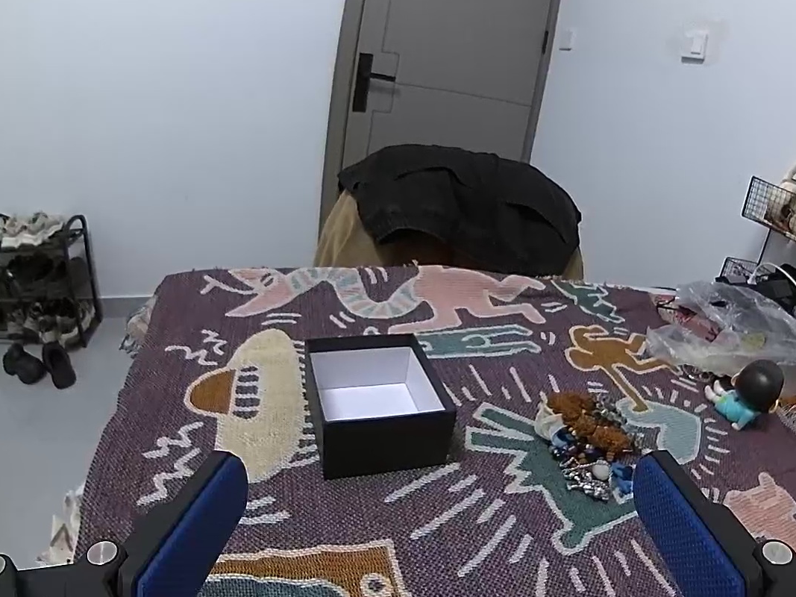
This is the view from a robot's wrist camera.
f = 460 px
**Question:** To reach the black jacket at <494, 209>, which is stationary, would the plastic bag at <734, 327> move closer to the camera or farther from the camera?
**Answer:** Farther.

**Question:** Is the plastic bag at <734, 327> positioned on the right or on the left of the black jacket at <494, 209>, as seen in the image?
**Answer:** Right.

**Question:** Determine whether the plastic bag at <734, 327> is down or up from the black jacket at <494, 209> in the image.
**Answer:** Down.

